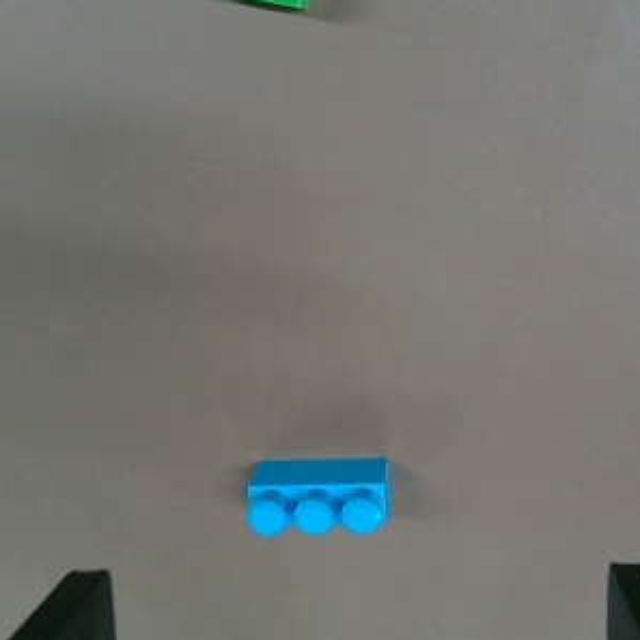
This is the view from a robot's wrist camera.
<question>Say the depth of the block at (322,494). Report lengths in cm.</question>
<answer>56.5</answer>
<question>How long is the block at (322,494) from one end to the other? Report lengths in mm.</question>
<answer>96</answer>
